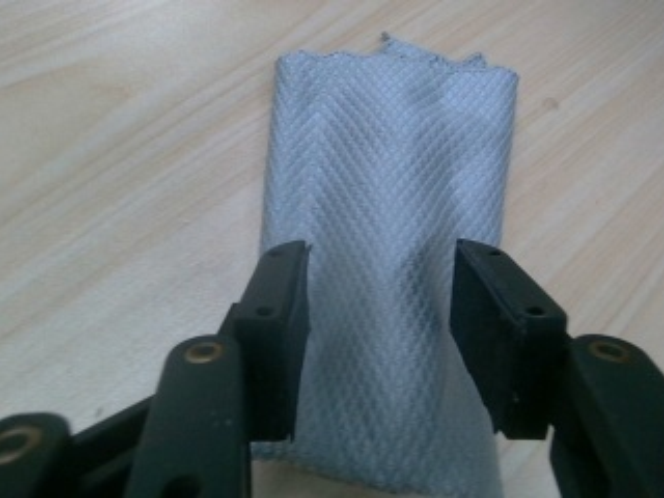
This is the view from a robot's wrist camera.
Looking at this photo, would you say the folded grey cloth near (386, 154) is nearer to the camera than the spot at pixel (376, 430)? Yes or no?
=> no
Looking at this photo, would you say the spot at pixel (291, 360) is nearer to the camera than the spot at pixel (598, 46)? Yes or no?
=> yes
Looking at this photo, would you say the spot at pixel (652, 189) is nearer to the camera than the spot at pixel (144, 235)? Yes or no?
=> no
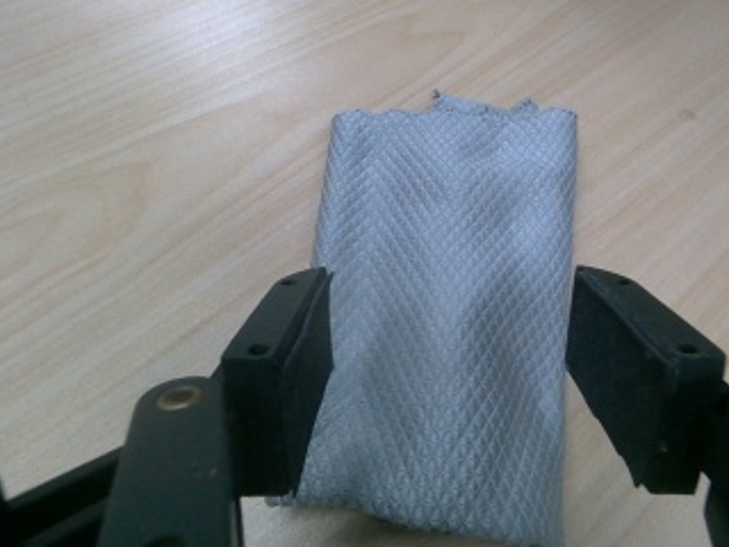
Looking at this photo, would you say the spot at pixel (215, 215) is nearer to the camera than the folded grey cloth near (449, 283)? Yes or no?
=> no
Looking at this photo, would you say the spot at pixel (381, 276) is nearer to the camera than the spot at pixel (128, 238)? Yes or no?
=> yes
Looking at this photo, would you say the spot at pixel (468, 509) is nearer to the camera than the spot at pixel (21, 256)? Yes or no?
=> yes
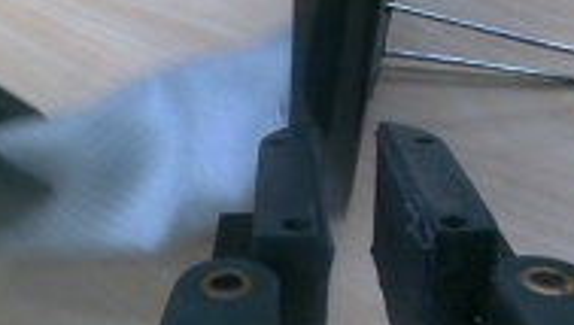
Looking at this photo, would you say the spot at pixel (481, 205) is nearer to the camera than the cloth near (147, 165)? Yes or no?
=> yes
Looking at this photo, would you say the spot at pixel (229, 253) is nearer to the camera than the spot at pixel (563, 208)? Yes or no?
=> yes
Looking at this photo, would you say the spot at pixel (447, 217) is nearer to the camera than the spot at pixel (80, 7)? Yes or no?
=> yes
